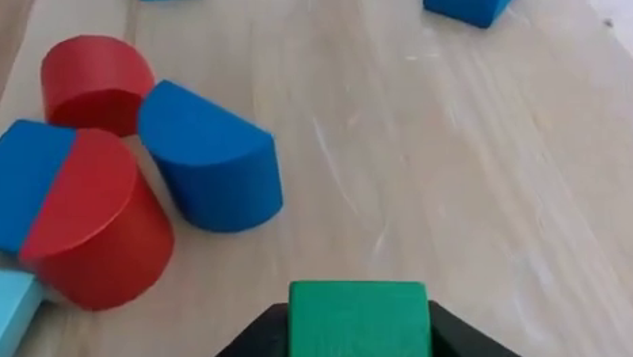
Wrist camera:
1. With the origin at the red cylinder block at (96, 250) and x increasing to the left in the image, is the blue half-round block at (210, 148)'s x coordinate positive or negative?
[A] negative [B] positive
[A] negative
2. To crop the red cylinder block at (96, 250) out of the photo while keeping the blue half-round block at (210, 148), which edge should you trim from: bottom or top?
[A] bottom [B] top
[A] bottom
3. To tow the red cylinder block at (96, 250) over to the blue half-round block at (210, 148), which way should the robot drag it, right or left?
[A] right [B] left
[A] right
